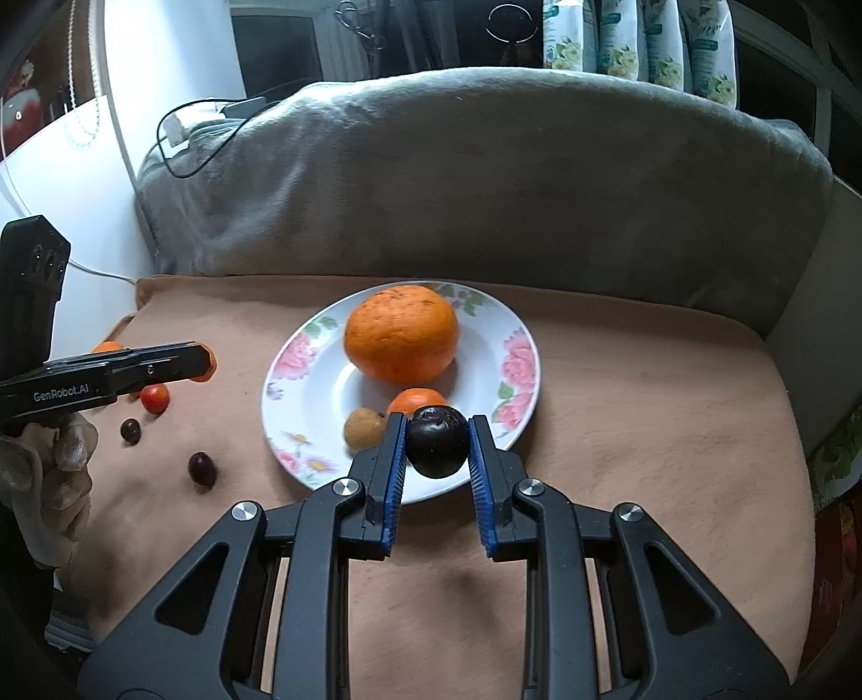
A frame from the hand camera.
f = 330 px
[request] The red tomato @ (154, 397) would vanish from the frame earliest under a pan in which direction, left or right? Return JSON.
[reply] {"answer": "right"}
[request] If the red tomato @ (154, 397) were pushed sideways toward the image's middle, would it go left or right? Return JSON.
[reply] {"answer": "right"}
